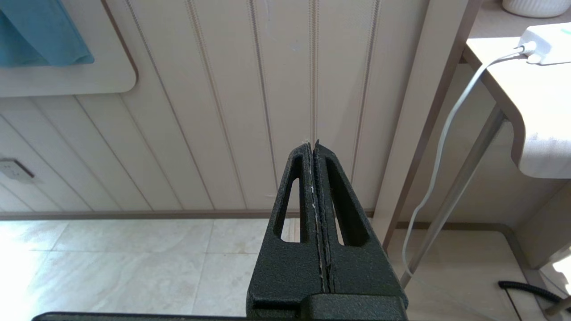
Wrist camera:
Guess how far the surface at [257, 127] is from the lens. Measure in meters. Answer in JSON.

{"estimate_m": 0.728}

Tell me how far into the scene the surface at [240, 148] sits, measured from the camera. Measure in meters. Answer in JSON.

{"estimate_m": 0.781}

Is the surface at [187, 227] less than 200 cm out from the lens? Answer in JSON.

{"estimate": true}

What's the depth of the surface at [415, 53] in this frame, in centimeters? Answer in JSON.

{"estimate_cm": 57.8}

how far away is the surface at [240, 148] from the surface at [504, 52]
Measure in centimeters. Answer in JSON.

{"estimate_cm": 58.6}

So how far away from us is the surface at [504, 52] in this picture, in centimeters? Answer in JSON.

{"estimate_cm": 36.5}

